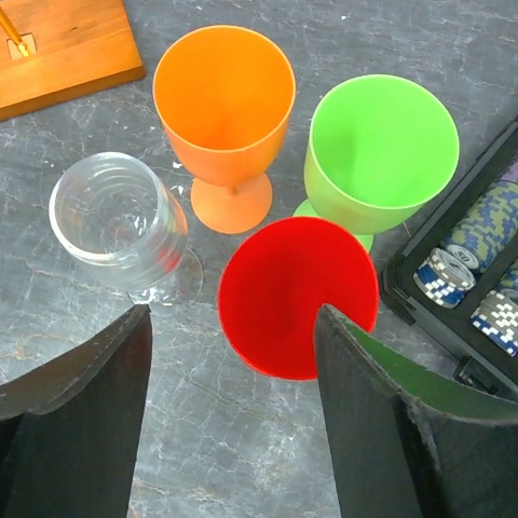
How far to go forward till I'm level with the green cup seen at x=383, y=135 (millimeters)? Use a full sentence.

The forward distance from the fingertips along the gripper's pointing direction to the green cup seen at x=383, y=135 is 180 mm.

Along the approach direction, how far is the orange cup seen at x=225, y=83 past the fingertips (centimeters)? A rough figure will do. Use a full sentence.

Measured along the approach axis, the fingertips are short of the orange cup seen at x=225, y=83 by 21 cm.

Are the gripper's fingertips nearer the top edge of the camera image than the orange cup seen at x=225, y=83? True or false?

False.

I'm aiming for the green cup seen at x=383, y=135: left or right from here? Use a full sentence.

Aligning the TCP with the green cup seen at x=383, y=135 requires a shift to the right.

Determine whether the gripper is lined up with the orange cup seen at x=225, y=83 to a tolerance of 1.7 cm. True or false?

false

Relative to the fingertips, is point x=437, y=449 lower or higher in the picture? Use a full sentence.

In the picture, point x=437, y=449 appears lower than the fingertips.

